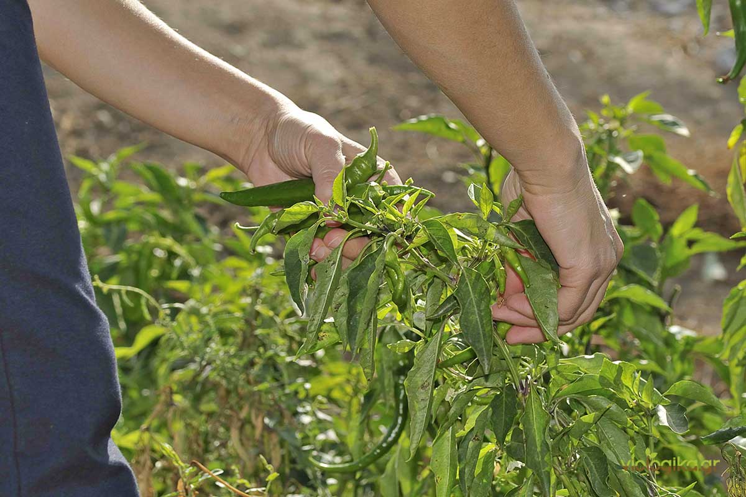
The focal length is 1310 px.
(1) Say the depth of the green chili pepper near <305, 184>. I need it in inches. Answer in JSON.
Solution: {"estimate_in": 43.0}
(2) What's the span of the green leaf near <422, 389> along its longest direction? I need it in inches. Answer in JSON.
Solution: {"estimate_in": 3.9}
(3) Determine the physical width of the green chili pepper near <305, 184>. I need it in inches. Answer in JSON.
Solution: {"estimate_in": 0.7}
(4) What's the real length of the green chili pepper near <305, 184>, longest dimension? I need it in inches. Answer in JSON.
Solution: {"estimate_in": 5.2}
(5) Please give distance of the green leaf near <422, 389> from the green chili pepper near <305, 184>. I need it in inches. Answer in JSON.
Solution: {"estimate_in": 8.8}
